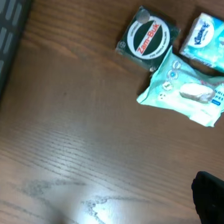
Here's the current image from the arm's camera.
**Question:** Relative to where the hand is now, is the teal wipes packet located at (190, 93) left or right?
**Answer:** right

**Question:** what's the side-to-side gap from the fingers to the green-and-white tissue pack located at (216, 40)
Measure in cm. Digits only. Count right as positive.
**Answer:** +16.0

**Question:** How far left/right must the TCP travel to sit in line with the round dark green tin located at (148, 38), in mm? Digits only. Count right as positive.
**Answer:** +74

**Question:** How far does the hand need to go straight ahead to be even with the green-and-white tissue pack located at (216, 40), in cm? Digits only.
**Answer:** 20.2

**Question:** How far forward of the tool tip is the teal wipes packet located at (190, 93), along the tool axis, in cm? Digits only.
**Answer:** 18.5

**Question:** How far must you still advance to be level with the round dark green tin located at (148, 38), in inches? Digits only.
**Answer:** 8.3

